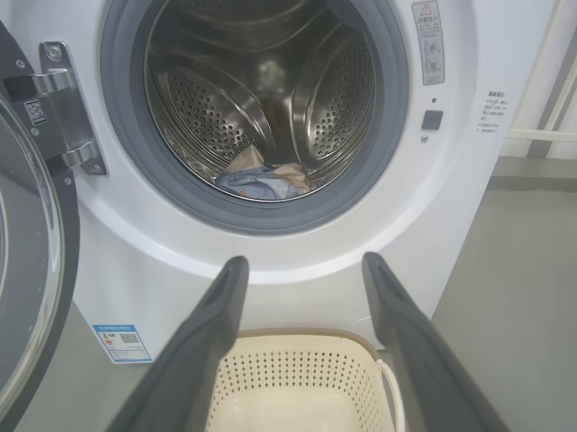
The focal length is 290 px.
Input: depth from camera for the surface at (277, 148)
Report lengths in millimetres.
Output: That's 727mm.
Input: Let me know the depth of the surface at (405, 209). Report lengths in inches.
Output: That's 15.8in.
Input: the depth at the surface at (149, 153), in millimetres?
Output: 364mm or so.
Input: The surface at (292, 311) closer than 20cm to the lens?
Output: No
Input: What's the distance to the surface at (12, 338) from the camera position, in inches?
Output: Maybe 8.6in.
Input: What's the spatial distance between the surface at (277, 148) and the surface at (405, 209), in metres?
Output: My estimate is 0.407m.
